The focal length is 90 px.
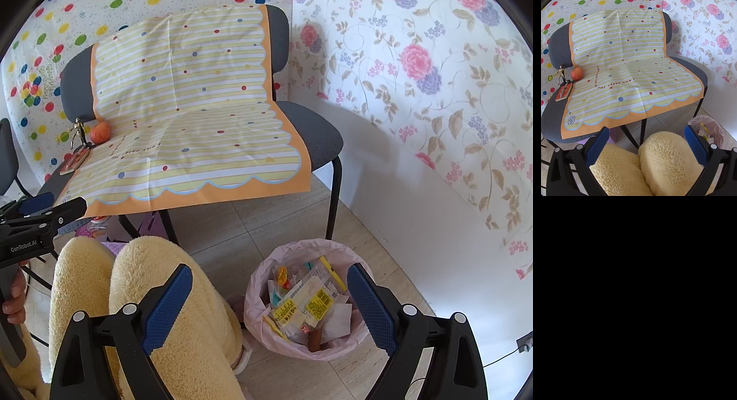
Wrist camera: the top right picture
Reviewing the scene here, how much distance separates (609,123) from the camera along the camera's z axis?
0.794 feet

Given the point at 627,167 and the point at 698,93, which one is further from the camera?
the point at 698,93

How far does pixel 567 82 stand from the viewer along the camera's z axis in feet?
1.266

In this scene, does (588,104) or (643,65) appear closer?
(588,104)

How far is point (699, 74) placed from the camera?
1.262 feet

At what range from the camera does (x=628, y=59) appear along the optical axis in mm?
523

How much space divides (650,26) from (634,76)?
0.369 meters

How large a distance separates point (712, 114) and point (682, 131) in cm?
38.9

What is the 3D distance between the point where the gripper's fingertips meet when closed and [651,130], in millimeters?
609

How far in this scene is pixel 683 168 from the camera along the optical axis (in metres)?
0.139

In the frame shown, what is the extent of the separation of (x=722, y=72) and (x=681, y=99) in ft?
1.821

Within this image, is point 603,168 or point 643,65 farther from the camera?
point 643,65

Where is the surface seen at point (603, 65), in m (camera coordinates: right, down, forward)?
(-0.206, -0.187, 0.482)

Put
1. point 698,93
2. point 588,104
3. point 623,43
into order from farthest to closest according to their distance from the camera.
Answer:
1. point 623,43
2. point 698,93
3. point 588,104

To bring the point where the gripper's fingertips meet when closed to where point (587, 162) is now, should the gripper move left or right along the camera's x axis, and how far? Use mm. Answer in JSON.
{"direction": "left", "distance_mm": 55}

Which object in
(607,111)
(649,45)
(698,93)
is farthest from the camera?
(649,45)

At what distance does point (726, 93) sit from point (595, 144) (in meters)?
0.865

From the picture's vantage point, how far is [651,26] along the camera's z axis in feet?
1.458

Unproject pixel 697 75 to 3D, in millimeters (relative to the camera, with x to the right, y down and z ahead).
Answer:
(281, -113, 377)

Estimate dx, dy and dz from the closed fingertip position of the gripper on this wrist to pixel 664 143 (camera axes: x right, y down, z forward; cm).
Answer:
(4.8, 6.6, 6.6)

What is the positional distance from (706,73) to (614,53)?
0.721m

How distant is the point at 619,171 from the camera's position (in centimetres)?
15.7

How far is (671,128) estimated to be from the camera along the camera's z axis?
0.692m

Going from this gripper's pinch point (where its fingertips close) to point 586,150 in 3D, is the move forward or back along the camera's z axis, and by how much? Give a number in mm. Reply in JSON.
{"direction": "back", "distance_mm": 66}

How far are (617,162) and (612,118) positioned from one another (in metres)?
0.122

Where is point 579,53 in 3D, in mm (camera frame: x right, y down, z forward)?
(-322, -239, 381)

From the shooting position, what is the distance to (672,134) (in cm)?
22.3
